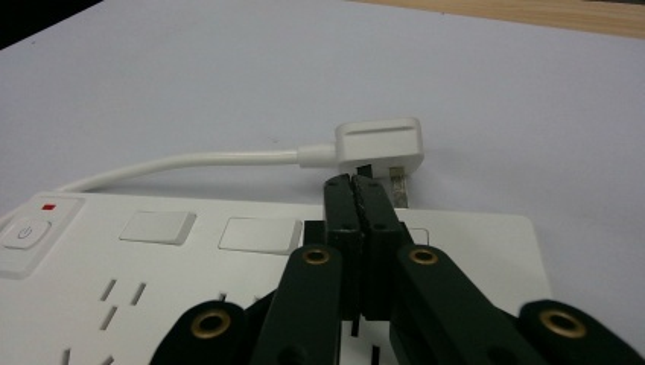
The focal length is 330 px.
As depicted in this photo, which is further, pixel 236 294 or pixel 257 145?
pixel 257 145

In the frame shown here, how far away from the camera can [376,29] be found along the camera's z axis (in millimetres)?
259

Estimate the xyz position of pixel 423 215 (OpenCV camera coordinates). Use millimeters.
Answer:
(36, 12, 116)

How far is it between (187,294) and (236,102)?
146 millimetres

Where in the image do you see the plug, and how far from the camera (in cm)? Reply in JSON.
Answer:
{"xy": [381, 143], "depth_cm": 13.2}

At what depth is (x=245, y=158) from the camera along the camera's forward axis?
15.2 cm

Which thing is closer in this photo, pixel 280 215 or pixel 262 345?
pixel 262 345

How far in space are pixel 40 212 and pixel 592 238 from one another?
0.755 feet

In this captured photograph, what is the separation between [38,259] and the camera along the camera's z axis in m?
0.130

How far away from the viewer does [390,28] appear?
0.256 m

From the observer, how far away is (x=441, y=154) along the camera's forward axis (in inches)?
6.55

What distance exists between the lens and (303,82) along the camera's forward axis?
0.226m

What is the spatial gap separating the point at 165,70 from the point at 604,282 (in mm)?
303

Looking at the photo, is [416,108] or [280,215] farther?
[416,108]

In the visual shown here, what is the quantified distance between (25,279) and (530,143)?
0.741 feet

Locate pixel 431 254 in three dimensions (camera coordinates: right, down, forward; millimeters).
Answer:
(23, 16, 71)

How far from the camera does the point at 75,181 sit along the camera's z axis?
184 millimetres

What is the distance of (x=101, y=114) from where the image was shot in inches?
9.49
